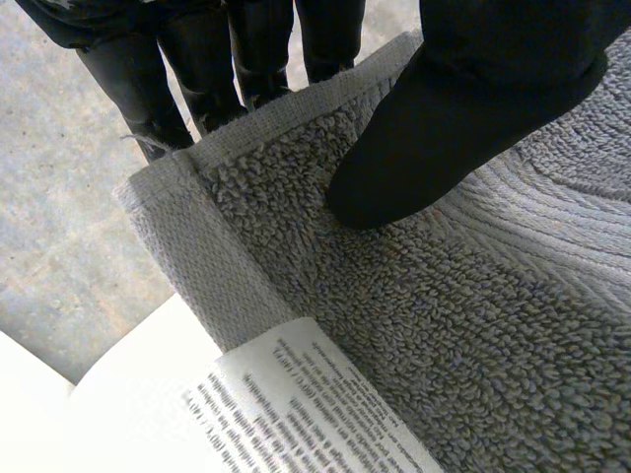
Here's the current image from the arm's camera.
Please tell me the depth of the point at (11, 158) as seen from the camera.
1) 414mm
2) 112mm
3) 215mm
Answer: 1) 414mm
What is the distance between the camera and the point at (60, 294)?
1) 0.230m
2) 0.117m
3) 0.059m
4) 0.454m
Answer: 4) 0.454m
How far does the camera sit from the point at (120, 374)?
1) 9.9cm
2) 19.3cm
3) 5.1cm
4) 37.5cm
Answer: 4) 37.5cm
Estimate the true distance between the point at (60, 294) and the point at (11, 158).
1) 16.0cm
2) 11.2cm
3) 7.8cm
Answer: 1) 16.0cm
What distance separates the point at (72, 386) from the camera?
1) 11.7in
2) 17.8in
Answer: 2) 17.8in
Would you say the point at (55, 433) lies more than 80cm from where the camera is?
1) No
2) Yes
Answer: 1) No
